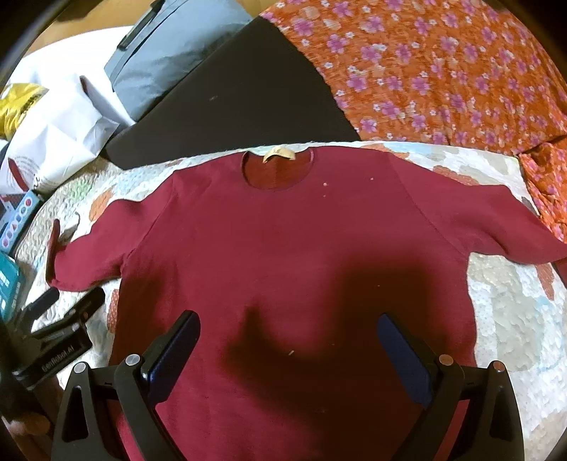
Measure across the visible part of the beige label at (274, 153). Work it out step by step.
Real size ≈ 4.4 cm
Endpoints: (263, 155), (294, 151)
Size in the image = √((294 - 263)² + (155 - 151)²) = 31 px
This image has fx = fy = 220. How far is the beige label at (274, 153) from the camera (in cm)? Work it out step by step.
Distance = focal length · real size / size in the image = 220 · 4.4 / 31 = 31.2 cm
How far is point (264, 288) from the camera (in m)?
0.177
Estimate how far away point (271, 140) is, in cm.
36.4
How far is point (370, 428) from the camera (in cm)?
10.1
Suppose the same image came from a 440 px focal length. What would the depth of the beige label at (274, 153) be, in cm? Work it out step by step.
Distance = focal length · real size / size in the image = 440 · 4.4 / 31 = 62.5 cm
